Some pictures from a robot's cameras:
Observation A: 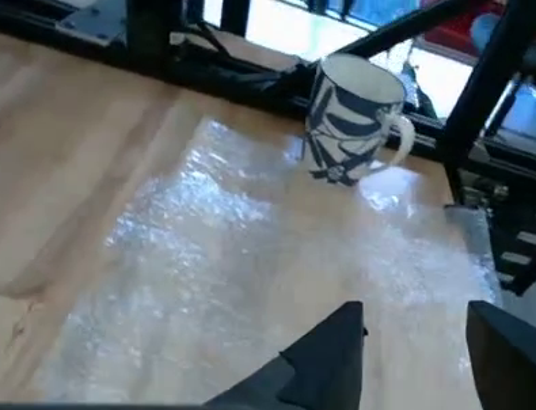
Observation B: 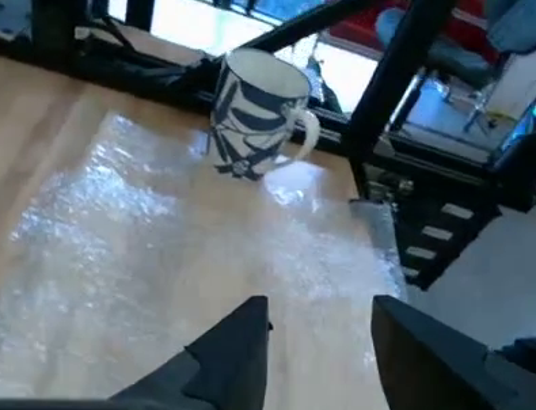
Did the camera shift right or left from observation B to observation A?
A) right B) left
B)

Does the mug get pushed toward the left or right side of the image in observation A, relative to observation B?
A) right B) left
A)

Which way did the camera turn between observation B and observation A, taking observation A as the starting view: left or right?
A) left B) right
B)

